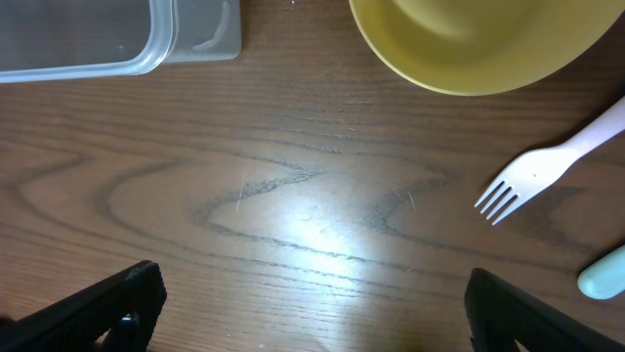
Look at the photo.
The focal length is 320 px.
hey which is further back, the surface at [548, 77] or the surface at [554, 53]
surface at [548, 77]
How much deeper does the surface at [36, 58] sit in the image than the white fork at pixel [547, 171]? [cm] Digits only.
5.8
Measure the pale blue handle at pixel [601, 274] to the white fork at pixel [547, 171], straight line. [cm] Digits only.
7.5
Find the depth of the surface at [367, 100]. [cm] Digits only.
20.2
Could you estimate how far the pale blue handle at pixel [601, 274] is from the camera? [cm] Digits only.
19.5
